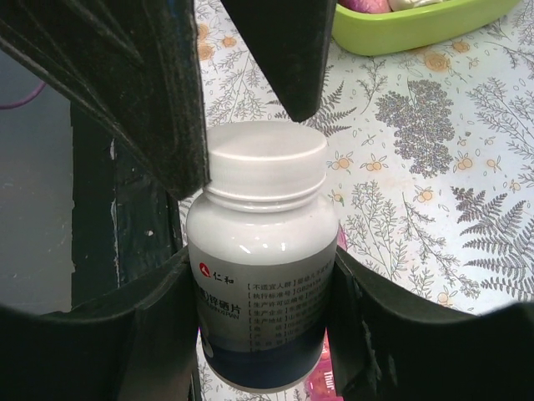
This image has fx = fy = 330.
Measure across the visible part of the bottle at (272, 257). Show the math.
True size: about 4.6 cm
Edge pixels: (190, 257), (334, 257)
Size in pixels = 334 - 190 = 144 px
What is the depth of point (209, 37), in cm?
46.9
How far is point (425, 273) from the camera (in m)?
0.320
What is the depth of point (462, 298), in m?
0.307
